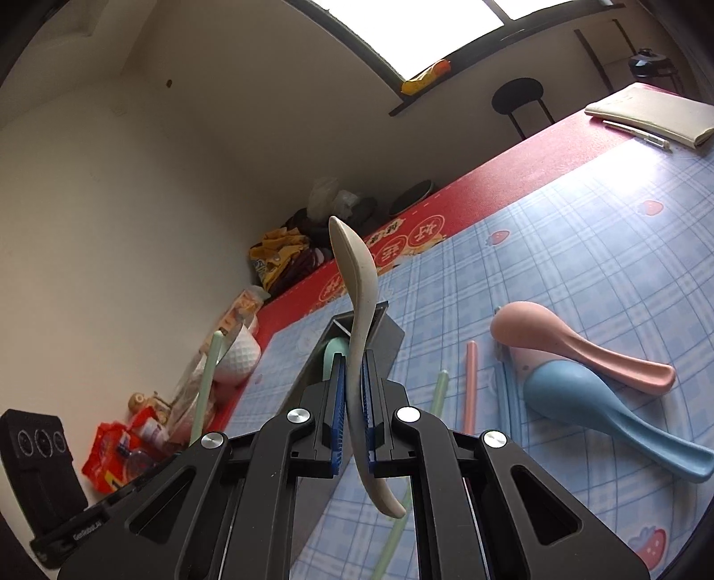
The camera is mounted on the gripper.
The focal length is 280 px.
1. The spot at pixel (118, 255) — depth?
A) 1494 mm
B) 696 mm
B) 696 mm
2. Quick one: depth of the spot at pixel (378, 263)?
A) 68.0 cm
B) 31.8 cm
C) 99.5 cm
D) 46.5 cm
D) 46.5 cm
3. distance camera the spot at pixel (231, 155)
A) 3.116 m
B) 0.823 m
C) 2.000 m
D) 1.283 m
D) 1.283 m
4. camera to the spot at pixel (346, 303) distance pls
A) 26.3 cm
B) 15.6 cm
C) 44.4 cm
C) 44.4 cm
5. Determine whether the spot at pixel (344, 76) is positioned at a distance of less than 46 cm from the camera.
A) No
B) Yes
A) No
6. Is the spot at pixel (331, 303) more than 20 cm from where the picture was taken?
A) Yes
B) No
A) Yes
